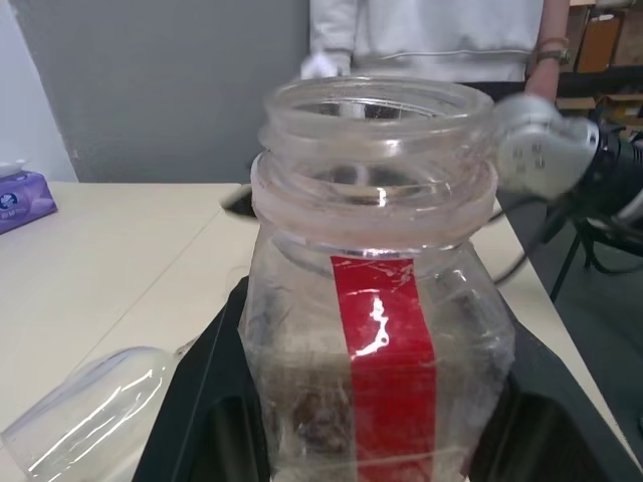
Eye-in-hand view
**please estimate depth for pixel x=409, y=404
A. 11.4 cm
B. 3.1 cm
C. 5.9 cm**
C

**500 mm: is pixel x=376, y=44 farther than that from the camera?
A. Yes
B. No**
A

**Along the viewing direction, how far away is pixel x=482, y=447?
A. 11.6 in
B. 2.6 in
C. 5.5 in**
B

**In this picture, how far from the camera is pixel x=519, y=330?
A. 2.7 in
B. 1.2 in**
A

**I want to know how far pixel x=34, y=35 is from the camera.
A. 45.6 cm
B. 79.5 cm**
B

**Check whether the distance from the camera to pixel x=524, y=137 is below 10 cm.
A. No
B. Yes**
A

